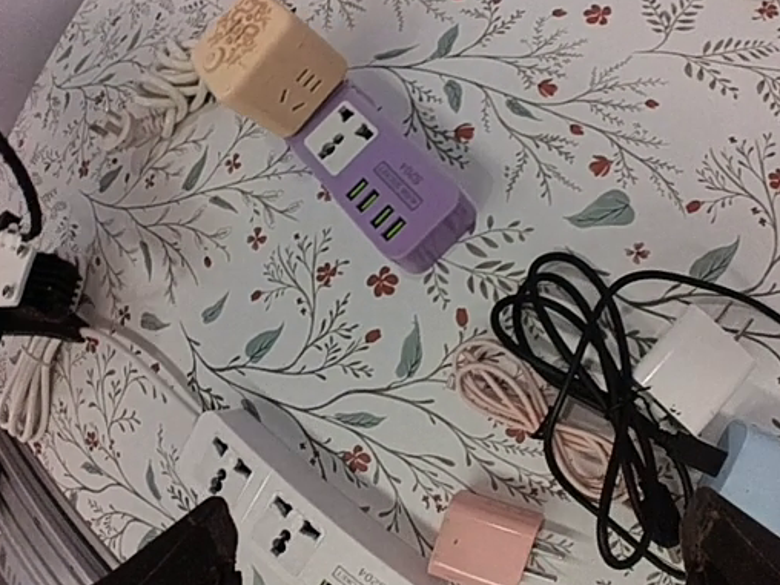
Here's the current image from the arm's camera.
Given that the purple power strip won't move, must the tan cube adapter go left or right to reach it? right
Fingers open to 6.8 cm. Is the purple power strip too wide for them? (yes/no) no
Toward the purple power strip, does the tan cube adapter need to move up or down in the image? down
